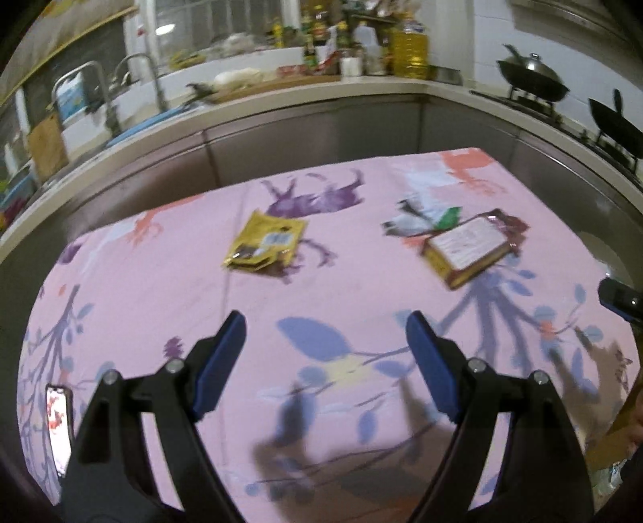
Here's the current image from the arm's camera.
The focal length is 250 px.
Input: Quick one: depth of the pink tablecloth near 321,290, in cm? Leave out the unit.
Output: 24.3
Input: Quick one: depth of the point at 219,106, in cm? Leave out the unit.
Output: 45.3
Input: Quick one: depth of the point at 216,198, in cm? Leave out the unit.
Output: 38.5
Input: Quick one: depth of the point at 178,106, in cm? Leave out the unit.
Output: 68.7
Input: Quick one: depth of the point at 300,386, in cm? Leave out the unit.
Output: 17.9
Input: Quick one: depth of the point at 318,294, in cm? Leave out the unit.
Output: 23.9
